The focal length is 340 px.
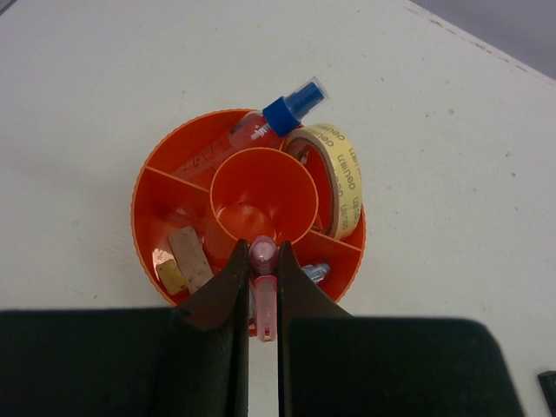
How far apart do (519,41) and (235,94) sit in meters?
0.460

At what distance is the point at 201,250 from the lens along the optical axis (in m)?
0.245

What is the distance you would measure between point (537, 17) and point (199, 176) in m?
0.546

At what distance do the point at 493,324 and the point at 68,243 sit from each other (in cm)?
39.6

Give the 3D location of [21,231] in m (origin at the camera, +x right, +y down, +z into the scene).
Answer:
(-0.201, 0.016, 0.257)

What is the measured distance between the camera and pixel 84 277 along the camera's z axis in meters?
0.257

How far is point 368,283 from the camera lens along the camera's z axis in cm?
31.6

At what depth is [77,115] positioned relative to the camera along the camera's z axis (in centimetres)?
29.9

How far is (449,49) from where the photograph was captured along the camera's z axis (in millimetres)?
466

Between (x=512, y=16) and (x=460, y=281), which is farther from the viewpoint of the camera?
(x=512, y=16)

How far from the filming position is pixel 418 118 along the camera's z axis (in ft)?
1.327

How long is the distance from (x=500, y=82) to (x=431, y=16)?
0.135 metres

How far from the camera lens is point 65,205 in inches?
10.67

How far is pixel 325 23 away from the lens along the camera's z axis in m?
0.420

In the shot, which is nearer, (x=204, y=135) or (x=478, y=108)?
(x=204, y=135)

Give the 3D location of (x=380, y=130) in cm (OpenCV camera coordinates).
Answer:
(10.9, -9.1, 38.2)

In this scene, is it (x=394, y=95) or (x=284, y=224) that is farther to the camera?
(x=394, y=95)

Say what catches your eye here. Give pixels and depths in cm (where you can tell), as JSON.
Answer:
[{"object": "round orange tub", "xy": [165, 187], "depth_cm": 20.8}, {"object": "pink bar", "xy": [263, 304], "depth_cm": 13.7}, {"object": "blue-capped bottle", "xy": [282, 113], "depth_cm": 21.1}, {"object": "tape ring", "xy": [340, 178]}]
